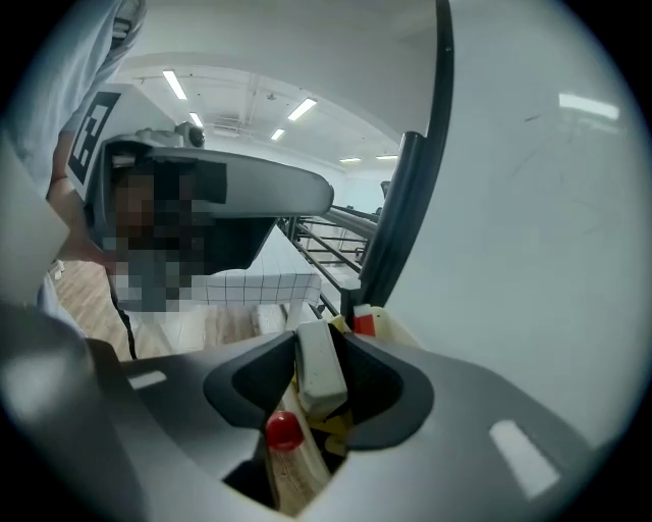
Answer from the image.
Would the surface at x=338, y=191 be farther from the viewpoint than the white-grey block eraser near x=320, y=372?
Yes
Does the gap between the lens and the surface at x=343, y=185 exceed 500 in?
No
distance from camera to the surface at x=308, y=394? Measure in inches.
2.9
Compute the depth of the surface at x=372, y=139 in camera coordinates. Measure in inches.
144.1
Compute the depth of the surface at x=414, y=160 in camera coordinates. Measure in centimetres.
11.1
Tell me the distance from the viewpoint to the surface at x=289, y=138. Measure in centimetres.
435.8
